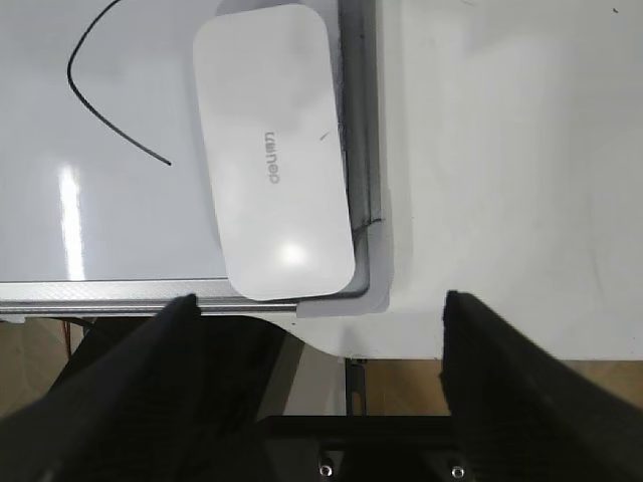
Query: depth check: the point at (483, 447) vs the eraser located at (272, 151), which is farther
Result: It's the eraser located at (272, 151).
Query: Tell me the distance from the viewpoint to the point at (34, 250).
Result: I'd say 26.5 cm.
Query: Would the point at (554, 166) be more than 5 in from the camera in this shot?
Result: Yes.
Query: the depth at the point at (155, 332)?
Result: It's 9.6 cm away.
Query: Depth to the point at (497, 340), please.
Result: It's about 9.2 cm away.
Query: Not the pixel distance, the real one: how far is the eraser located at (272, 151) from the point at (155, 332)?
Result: About 12.7 cm.
